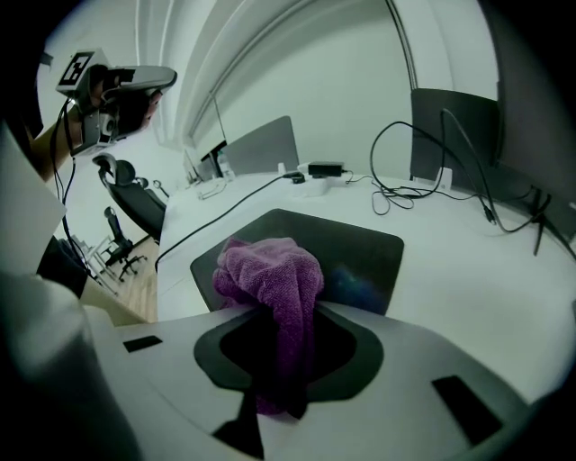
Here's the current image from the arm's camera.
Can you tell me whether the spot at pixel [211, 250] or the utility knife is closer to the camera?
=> No utility knife in view, so I can't say.
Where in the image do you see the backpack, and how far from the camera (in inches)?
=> I can't find the backpack in this picture.
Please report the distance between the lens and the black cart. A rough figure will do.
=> This image doesn't seem to have a black cart in it.
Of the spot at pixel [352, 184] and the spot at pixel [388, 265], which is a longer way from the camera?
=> The spot at pixel [352, 184] is deeper.
